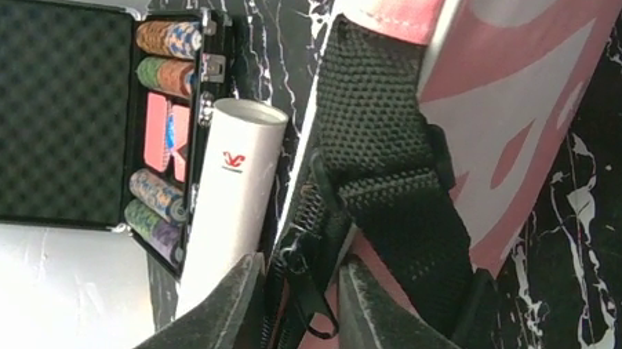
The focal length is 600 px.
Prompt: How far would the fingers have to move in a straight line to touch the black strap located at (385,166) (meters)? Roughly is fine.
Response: 0.04 metres

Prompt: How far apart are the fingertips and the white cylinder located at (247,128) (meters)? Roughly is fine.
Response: 0.36 metres

